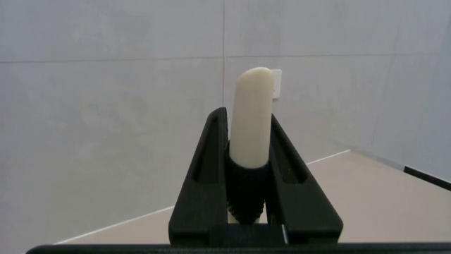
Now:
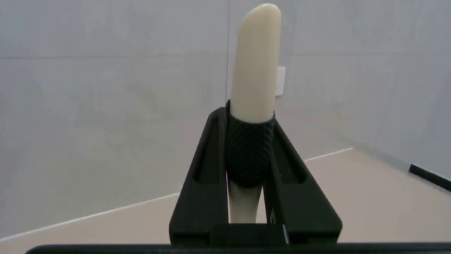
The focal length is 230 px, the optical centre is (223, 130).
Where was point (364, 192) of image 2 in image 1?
[368, 194]
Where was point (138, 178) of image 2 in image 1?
[133, 191]
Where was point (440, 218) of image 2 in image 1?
[447, 216]
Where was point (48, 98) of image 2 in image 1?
[34, 106]
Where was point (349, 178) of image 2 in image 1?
[351, 181]
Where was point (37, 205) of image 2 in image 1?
[21, 226]
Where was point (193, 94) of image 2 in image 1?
[189, 99]
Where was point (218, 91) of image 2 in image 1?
[214, 96]
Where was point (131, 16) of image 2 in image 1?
[123, 19]
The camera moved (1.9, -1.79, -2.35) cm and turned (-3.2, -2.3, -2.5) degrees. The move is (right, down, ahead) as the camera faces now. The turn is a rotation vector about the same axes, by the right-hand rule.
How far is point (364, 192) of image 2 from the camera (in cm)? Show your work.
In image 1: (368, 194)
Lens distortion: small
With the camera's turn undone = (368, 194) rotated by (3.2, 2.3, 2.5) degrees = (376, 188)
Disparity in x = 376 - 364 = 12 px
Pixels from centre = 376 - 223 = 153 px
Depth = (focal length · move right - pixels from centre · move ahead) / disparity = (230 · 1.9 - 153 · (-2.35)) / 12 = (437 - (-359.55)) / 12 = 796.55 / 12 = 66.4 cm
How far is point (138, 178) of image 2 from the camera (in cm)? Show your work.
In image 1: (133, 191)
Lens distortion: small
With the camera's turn undone = (133, 191) rotated by (3.2, 2.3, 2.5) degrees = (142, 173)
Disparity in y = 173 - 178 = -5 px, too small to triangulate
Depth ≈ 58.2 cm
